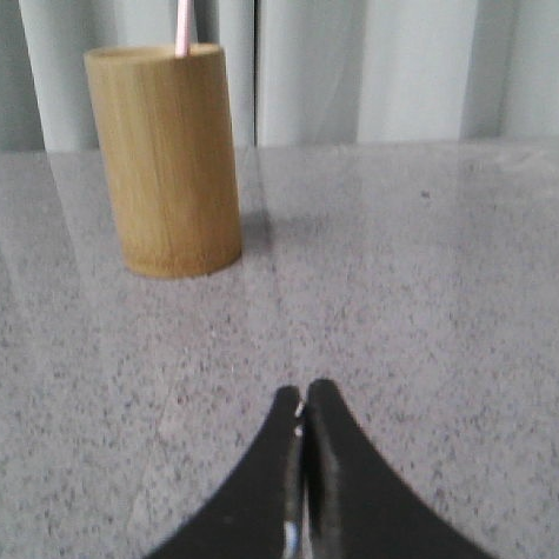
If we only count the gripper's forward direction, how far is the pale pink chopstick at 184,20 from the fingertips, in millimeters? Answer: Around 301 millimeters to go.
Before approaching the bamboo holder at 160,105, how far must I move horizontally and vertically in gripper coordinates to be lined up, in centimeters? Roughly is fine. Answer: Move 8 centimeters left and 4 centimeters up.
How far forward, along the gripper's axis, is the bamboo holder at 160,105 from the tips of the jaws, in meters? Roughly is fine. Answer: 0.23 meters or so.
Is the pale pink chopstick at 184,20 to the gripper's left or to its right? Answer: For the pale pink chopstick at 184,20, it's left.
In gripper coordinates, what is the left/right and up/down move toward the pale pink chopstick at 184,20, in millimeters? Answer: Move 80 millimeters left and 88 millimeters up.
